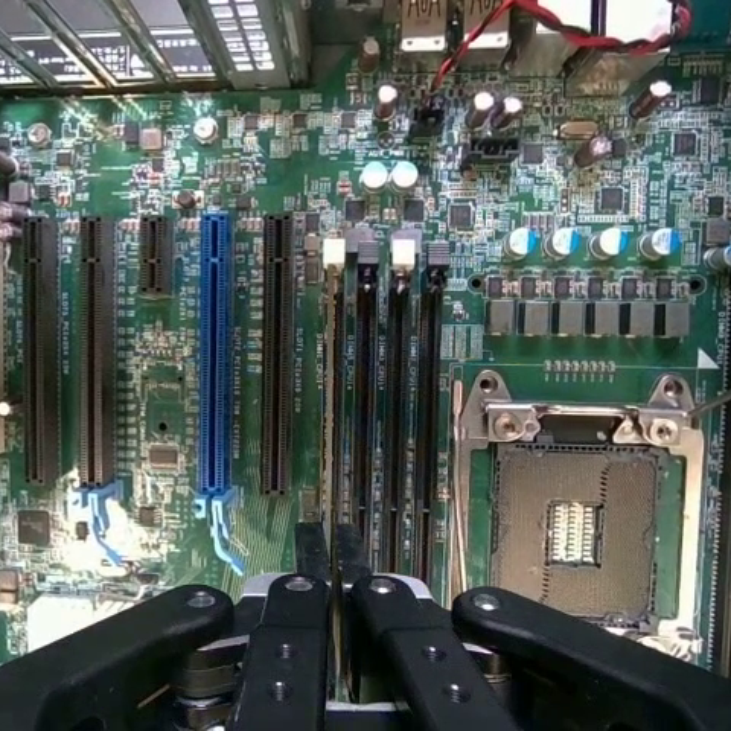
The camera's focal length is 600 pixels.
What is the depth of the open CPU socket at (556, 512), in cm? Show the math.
Real size ≈ 7.4 cm
Edges: (461, 510), (701, 516)
Size in the image = √((701 − 461)² + (516 − 510)²) = 240 px
Distance = focal length × real size ÷ size in the image = 600 × 7.4 ÷ 240 = 18.5 cm
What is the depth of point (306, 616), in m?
0.099
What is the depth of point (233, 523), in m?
0.202
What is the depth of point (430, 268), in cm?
17.8
